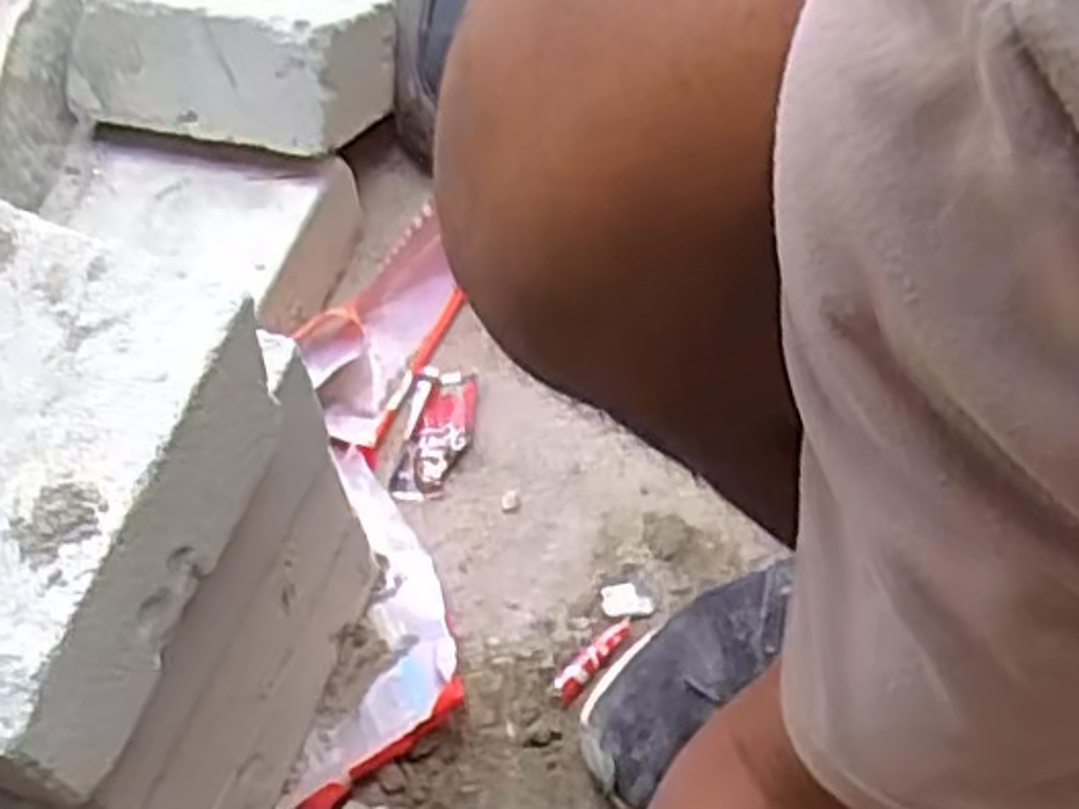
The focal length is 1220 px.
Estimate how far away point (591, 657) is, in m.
0.659
